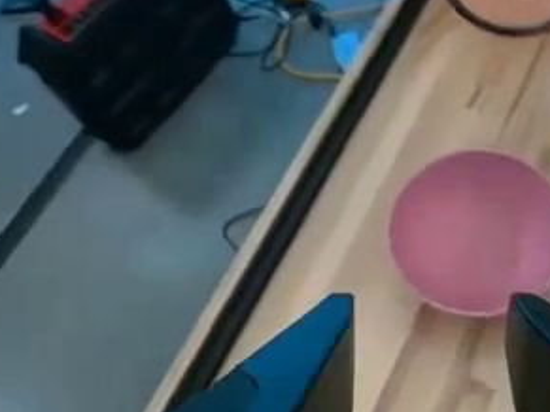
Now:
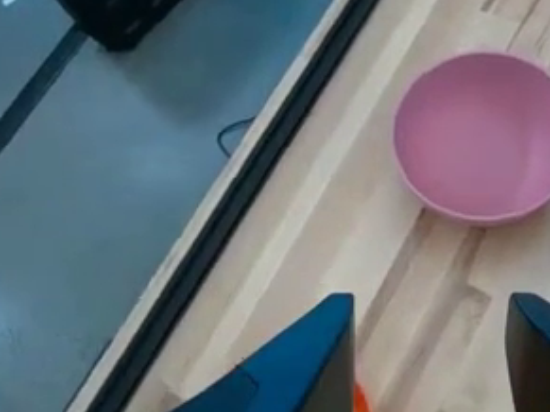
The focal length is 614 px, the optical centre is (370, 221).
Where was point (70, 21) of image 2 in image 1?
[79, 126]
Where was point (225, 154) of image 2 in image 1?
[231, 246]
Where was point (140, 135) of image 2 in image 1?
[147, 231]
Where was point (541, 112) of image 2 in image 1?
[530, 205]
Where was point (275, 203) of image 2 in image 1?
[277, 306]
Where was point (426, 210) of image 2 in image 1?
[424, 309]
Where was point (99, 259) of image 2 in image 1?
[107, 358]
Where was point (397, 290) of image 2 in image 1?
[402, 389]
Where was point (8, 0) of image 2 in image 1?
[20, 110]
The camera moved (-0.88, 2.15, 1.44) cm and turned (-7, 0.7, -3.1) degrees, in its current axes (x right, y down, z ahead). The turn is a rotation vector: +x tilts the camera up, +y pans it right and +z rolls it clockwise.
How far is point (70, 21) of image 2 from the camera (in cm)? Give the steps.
Match in image 1: (79, 126)
Lens distortion: small
Corrected for the turn = (79, 126) rotated by (7, -0.7, 3.1) degrees = (69, 30)
Shift in y = 30 - 21 = 9 px, too small to triangulate
Depth by eye: about 171.2 cm
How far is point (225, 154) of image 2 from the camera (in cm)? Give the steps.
Match in image 1: (231, 246)
Lens distortion: small
Corrected for the turn = (231, 246) rotated by (7, -0.7, 3.1) degrees = (224, 163)
Shift in y = 163 - 154 = 9 px, too small to triangulate
Depth by eye: about 151.4 cm
